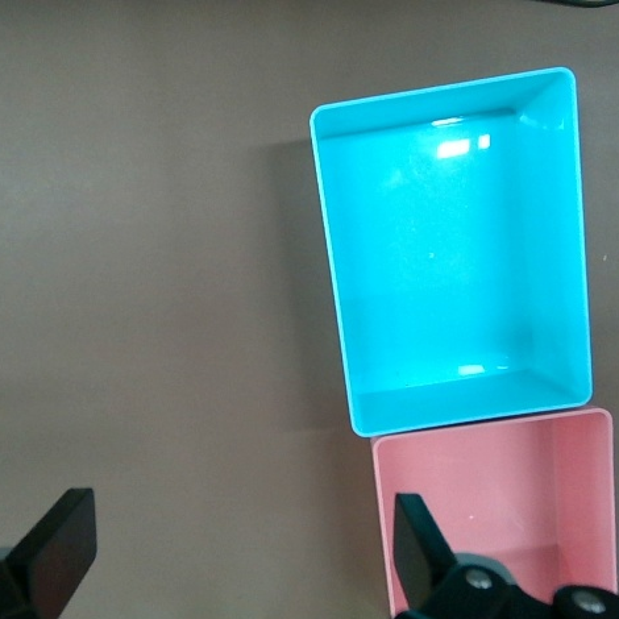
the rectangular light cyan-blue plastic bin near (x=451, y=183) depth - 56.3 centimetres
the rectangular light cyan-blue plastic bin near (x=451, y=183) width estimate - 25.1 centimetres
